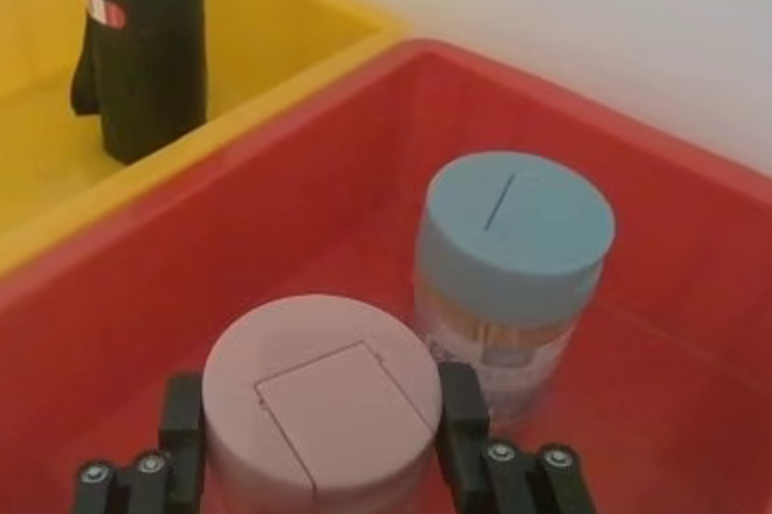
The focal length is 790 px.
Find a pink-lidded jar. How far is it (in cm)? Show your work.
Pixel: (321, 415)
Opposite edges: (206, 430), (438, 419)
Apparent size = sqrt((438 - 206)^2 + (430 - 419)^2) = 232 px
Physical size: about 4.7 cm
Depth = focal length * physical size / apparent size = 790 * 4.7 / 232 = 16.0 cm
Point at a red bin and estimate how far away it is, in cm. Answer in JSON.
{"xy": [767, 291], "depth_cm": 24.5}
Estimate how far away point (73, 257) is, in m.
0.204
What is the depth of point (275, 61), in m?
0.343
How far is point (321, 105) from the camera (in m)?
0.262
